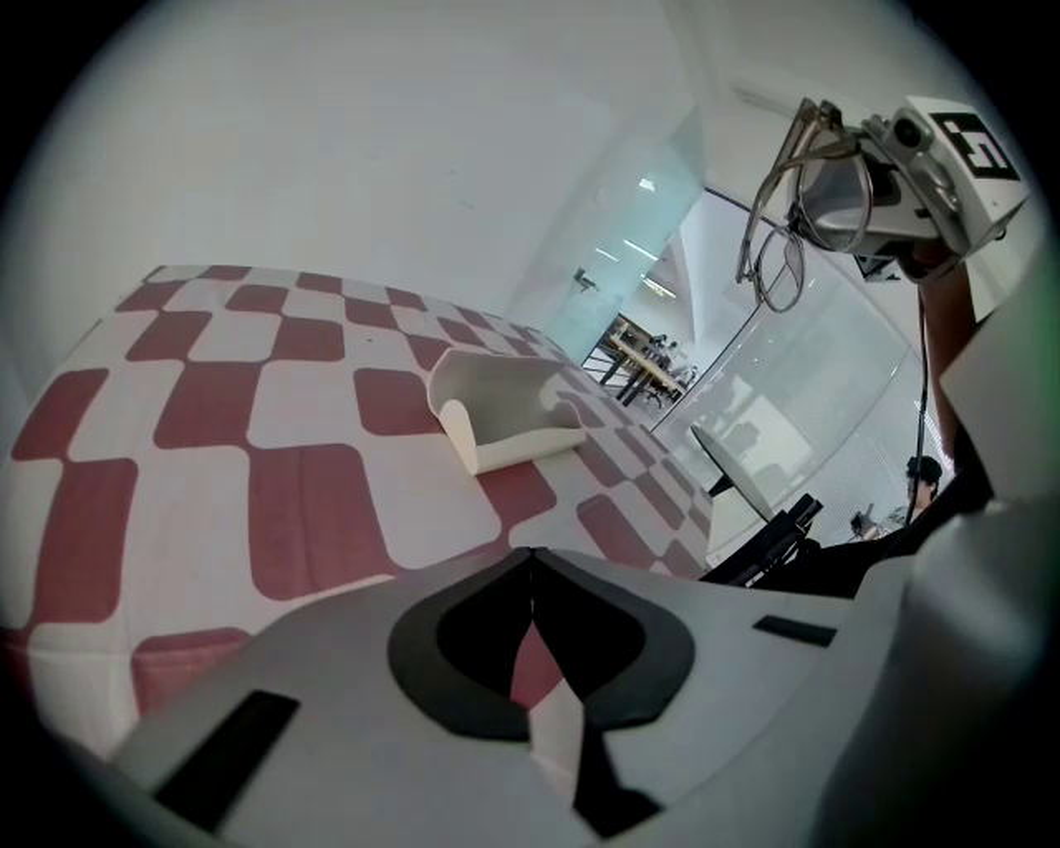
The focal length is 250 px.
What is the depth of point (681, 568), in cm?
21.6
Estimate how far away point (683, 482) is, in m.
0.40
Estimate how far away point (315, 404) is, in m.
0.14
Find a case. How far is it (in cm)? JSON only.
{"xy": [497, 414], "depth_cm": 25.0}
